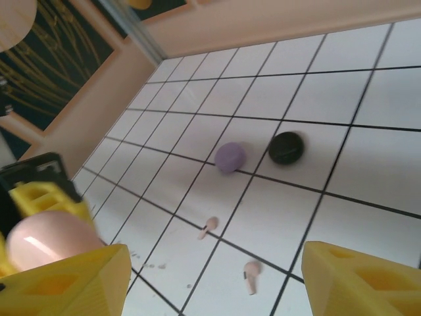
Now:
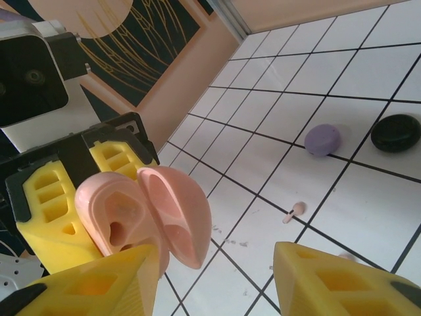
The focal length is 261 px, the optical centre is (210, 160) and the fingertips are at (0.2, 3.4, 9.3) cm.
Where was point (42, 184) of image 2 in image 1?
out of view
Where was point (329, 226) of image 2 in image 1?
[240, 236]
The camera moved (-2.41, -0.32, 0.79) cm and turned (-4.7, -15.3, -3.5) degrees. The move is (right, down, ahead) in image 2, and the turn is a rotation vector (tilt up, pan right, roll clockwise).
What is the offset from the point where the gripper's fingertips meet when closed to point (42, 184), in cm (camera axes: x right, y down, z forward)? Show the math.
Match in image 1: out of view, so can't triangulate
Depth by eye ≈ 12.7 cm
Right of the camera = (x − centre x) × depth / focal length = (42 − 210) × 12.7 / 261 = -8.2 cm
Down from the camera = (y − centre y) × depth / focal length = (184 − 160) × 12.7 / 261 = 1.2 cm
From the fingertips = (right, down, depth) − fingertips = (-8.2, 1.2, 12.7) − (0.2, 3.4, 9.3) = (-8.4, -2.2, 3.4) cm
Between the fingers? no
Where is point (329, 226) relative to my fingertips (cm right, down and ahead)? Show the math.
Match in image 1: (240, 236)
Lens distortion: small, but there's too little parallax to triangulate reliably
Depth by eye ≈ 30.5 cm
Right of the camera ≈ 14.1 cm
Down from the camera ≈ 7.8 cm
From the fingertips = (right, down, depth) − fingertips = (14.1, 7.8, 30.5) − (0.2, 3.4, 9.3) = (13.9, 4.4, 21.2) cm
Between the fingers? no
